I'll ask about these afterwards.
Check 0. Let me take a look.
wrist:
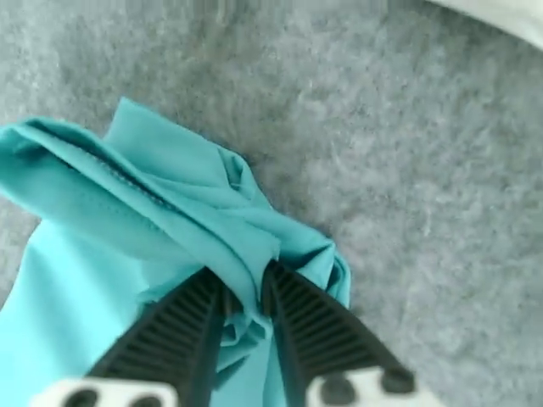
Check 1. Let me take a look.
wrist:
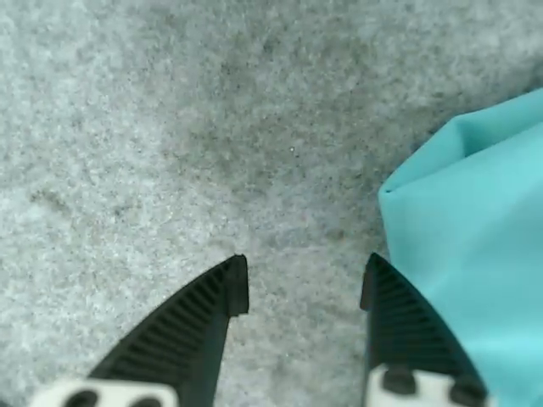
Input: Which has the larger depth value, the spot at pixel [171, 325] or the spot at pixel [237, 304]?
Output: the spot at pixel [237, 304]
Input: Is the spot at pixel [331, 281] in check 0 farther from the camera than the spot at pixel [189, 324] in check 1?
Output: yes
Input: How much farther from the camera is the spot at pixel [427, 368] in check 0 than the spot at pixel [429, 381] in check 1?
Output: 7.3 cm
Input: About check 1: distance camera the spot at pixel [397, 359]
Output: 8.4 cm
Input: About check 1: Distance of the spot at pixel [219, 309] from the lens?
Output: 10.8 cm
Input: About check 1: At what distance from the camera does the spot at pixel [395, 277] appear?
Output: 11.5 cm
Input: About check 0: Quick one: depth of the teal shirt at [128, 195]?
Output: 11.2 cm
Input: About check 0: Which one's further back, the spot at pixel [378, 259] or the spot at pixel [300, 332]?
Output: the spot at pixel [378, 259]
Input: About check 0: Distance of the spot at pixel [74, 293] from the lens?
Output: 13.2 cm
